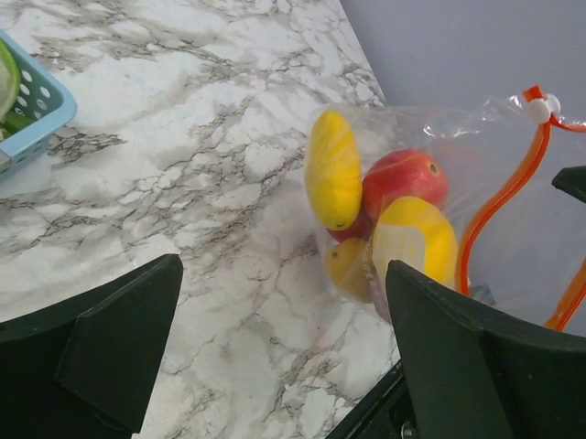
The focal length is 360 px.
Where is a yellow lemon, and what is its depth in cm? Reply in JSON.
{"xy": [332, 165], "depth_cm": 33.8}
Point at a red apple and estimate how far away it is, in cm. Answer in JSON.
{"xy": [406, 173], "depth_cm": 32.5}
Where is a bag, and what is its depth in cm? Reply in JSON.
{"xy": [381, 209], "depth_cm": 32.5}
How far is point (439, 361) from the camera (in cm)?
9.3
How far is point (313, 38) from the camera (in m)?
0.645
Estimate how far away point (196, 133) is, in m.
0.418
